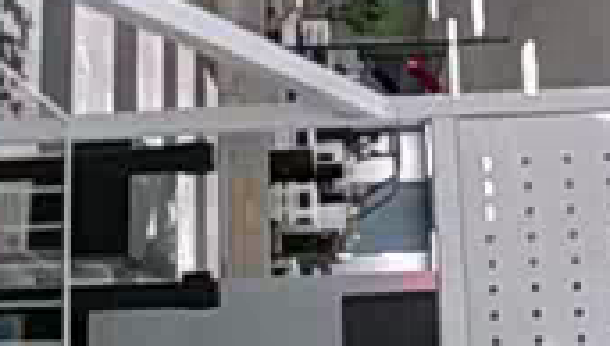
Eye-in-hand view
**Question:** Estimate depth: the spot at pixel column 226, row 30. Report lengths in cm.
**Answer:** 39.4 centimeters

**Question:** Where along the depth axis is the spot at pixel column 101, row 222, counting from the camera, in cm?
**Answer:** 229.8 centimeters

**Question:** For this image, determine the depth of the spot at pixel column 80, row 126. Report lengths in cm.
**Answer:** 52.9 centimeters

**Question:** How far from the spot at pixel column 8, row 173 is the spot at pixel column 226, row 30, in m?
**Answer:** 1.453 meters

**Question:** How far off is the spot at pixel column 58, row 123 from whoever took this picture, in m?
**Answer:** 0.528 meters

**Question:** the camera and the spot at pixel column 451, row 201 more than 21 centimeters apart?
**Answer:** Yes

